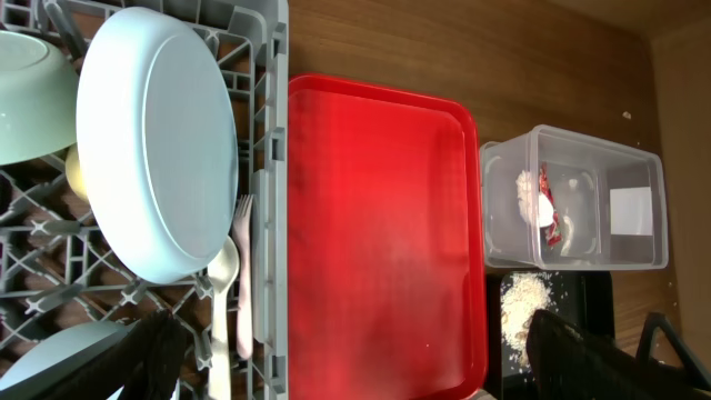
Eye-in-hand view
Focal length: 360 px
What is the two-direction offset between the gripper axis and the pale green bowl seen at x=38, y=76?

left: 19.7 centimeters, up: 4.4 centimeters

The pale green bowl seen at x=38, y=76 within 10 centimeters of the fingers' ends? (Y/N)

N

